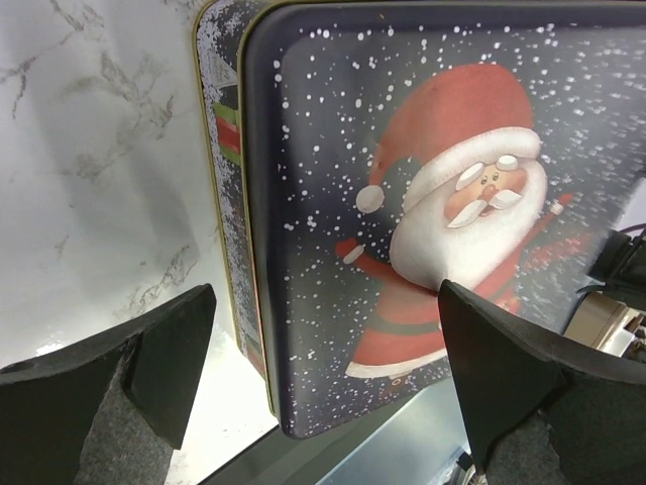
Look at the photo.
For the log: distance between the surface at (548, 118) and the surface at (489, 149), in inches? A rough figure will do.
1 inch
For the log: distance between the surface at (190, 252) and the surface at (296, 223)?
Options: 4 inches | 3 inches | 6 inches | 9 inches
3 inches
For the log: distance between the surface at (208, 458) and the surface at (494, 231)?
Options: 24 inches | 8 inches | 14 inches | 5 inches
8 inches
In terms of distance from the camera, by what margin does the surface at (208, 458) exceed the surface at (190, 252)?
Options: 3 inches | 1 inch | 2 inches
3 inches
